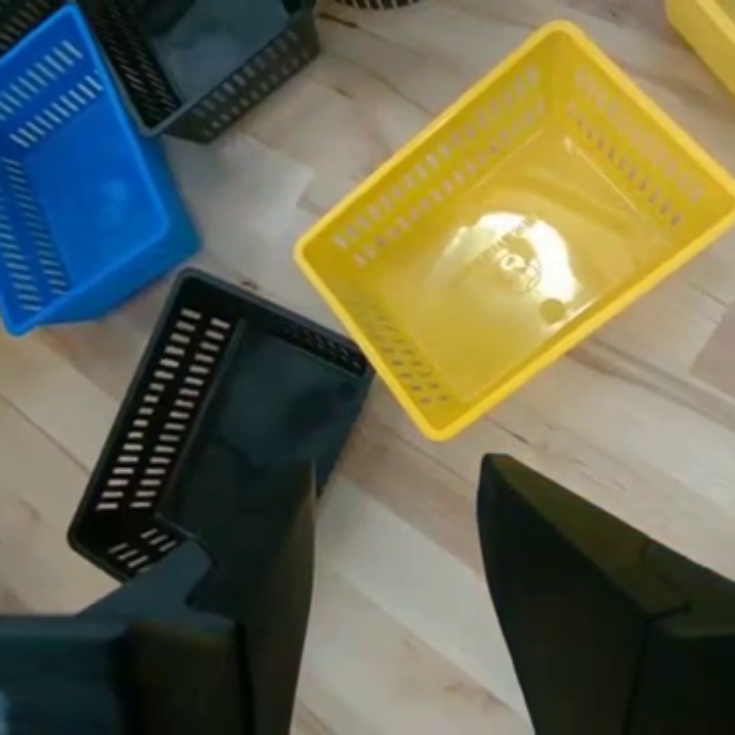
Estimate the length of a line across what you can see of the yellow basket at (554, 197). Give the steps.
Actual size ≈ 15.2 cm
Edges: (369, 357), (657, 109)
Size in the image = √((657 - 369)² + (357 - 109)²) = 380 px
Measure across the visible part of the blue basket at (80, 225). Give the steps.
Actual size ≈ 16.6 cm
Edges: (9, 53), (111, 306)
Size in the image = √((111 - 9)² + (306 - 53)²) = 273 px
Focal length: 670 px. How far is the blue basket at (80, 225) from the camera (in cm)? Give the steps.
Distance = focal length × actual size / size in the image = 670 × 16.6 / 273 = 40.7 cm
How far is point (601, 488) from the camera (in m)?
0.307
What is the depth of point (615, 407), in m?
0.308
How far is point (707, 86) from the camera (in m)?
0.307
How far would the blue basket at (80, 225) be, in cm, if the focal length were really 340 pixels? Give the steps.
Distance = focal length × actual size / size in the image = 340 × 16.6 / 273 = 20.7 cm
